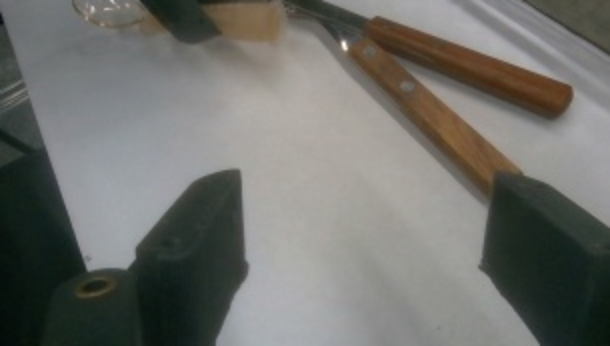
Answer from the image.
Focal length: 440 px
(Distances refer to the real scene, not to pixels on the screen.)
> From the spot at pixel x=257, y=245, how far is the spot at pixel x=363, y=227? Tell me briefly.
~43 mm
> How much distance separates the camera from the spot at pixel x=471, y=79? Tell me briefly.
190 mm or so.
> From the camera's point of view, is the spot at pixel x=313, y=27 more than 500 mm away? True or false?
false
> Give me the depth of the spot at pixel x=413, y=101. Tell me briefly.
185 mm or so.
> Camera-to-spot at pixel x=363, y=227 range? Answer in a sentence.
It's about 173 mm away.
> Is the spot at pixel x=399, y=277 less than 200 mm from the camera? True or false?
true
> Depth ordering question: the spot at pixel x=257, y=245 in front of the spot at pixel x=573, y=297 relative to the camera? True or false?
false
